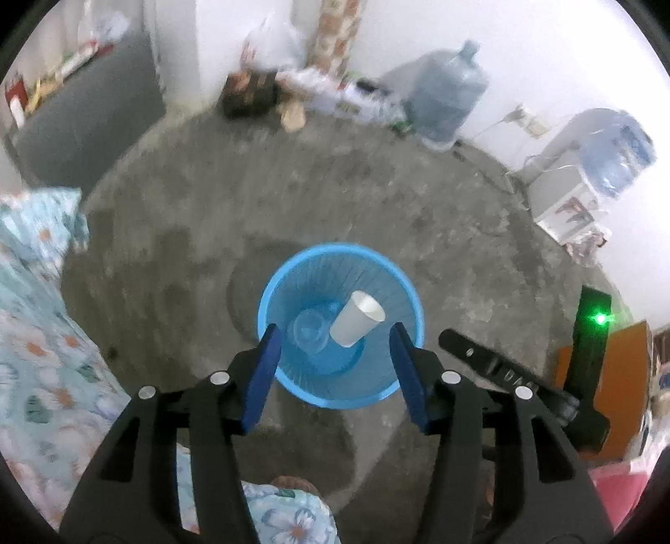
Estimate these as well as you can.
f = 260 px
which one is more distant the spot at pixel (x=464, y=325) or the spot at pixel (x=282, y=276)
the spot at pixel (x=464, y=325)
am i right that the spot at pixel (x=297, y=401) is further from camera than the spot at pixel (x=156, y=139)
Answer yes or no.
no
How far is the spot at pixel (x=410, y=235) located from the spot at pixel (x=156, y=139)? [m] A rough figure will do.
0.97m
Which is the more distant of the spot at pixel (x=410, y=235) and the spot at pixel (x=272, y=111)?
the spot at pixel (x=272, y=111)
